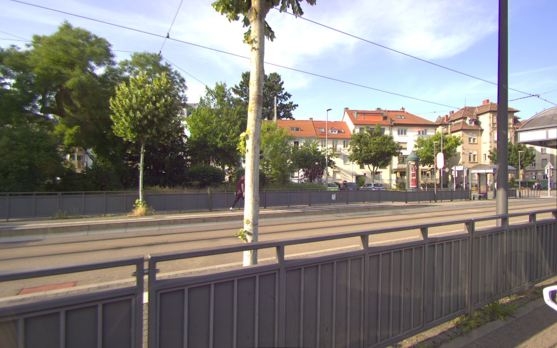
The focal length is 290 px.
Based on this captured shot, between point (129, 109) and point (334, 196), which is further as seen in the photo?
point (334, 196)

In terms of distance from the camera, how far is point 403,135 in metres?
59.5

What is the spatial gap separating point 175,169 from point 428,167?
44.9 m

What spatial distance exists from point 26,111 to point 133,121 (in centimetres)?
1324

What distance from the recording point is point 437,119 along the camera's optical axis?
6590 cm

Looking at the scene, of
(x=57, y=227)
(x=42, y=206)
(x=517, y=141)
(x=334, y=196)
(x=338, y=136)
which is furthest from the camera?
(x=338, y=136)

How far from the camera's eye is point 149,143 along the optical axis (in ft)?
87.2

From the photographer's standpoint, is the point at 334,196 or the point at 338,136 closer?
the point at 334,196

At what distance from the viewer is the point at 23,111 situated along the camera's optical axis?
1810cm

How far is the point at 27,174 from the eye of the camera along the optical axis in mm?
15962

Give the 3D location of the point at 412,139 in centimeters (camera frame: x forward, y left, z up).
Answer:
(5969, -2767, 725)

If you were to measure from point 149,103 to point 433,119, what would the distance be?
236ft

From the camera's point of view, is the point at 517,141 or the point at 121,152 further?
the point at 121,152

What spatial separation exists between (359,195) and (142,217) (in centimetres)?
1314

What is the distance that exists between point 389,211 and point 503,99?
12203mm

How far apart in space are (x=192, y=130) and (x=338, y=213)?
2177 centimetres

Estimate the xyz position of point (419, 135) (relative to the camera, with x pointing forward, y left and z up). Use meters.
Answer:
(50.05, -24.38, 6.82)

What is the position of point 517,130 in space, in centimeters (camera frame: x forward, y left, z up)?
(721, -599, 111)

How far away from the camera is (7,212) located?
9.83 m

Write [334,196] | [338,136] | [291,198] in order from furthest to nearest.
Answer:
[338,136]
[334,196]
[291,198]

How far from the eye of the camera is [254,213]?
11.5m

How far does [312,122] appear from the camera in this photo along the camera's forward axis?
6072cm

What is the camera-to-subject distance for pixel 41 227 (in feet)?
26.8
